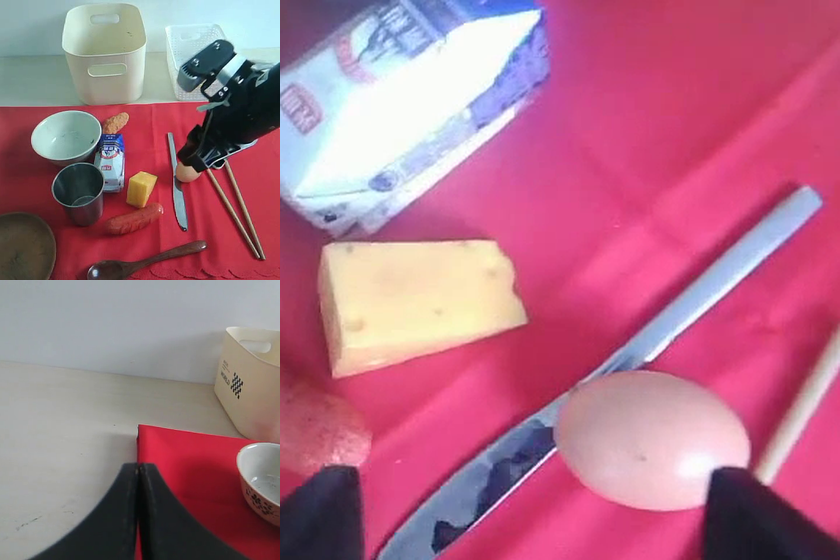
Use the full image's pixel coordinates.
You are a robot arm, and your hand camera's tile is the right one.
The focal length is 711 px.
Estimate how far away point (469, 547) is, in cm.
23.7
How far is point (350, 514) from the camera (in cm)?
11.0
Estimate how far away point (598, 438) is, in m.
0.21
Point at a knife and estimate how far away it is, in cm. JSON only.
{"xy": [652, 338], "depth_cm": 24.7}
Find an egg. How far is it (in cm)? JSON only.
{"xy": [652, 438], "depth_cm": 20.7}
